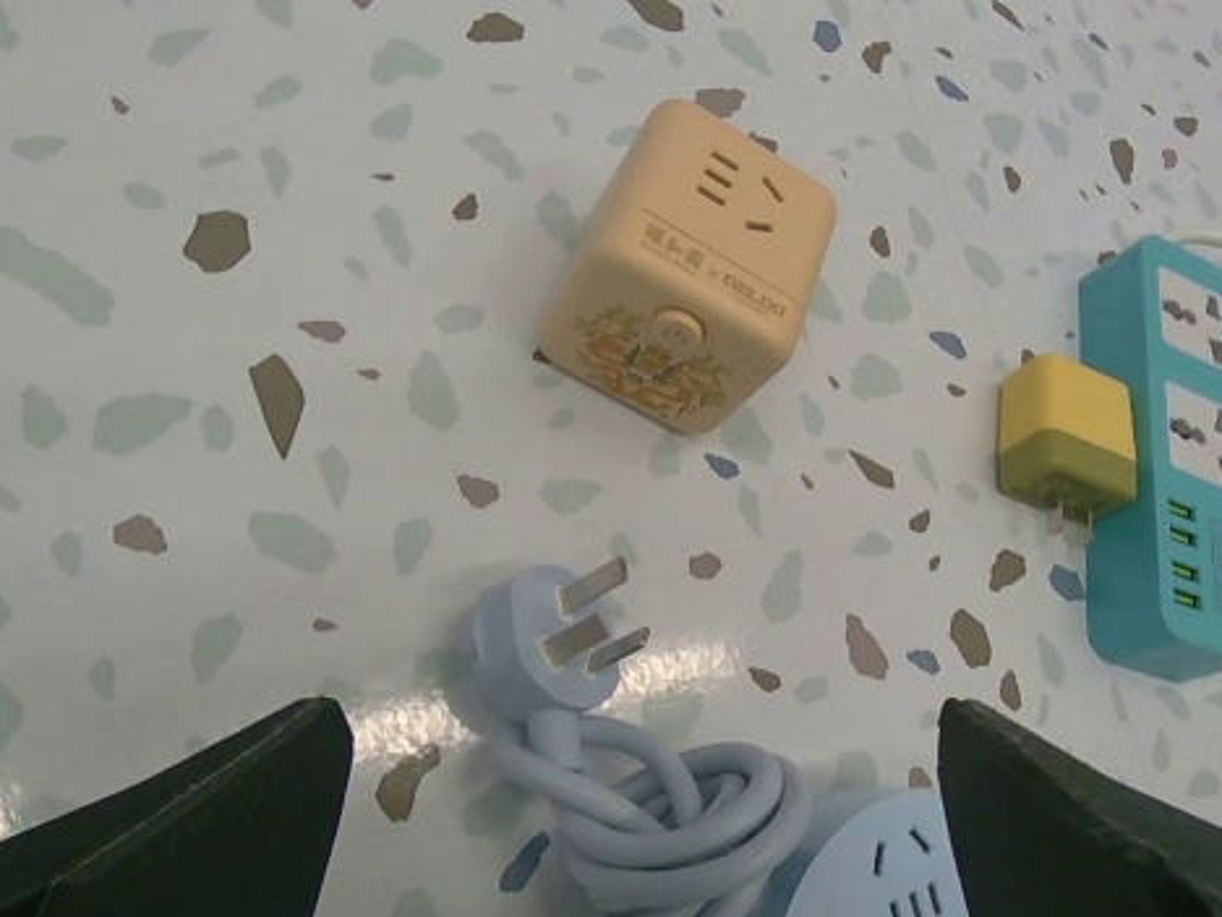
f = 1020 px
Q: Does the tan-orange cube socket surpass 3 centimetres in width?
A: yes
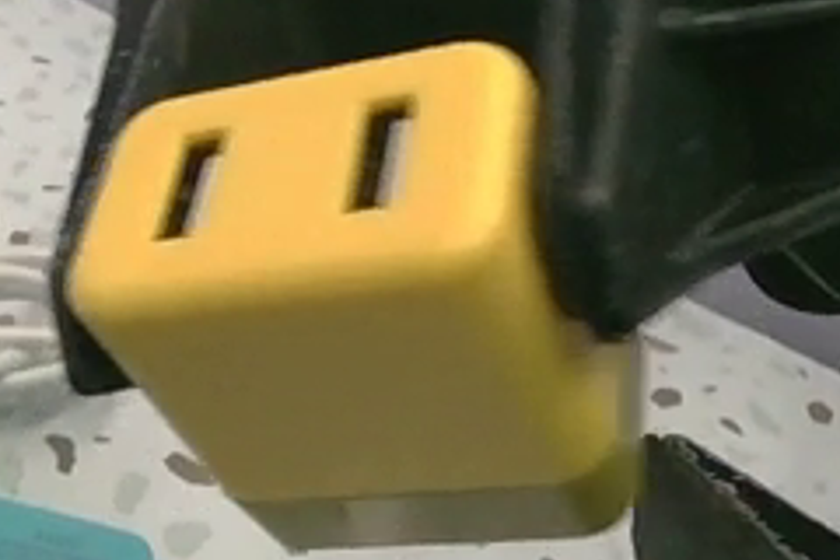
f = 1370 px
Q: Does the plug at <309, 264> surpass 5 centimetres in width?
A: no
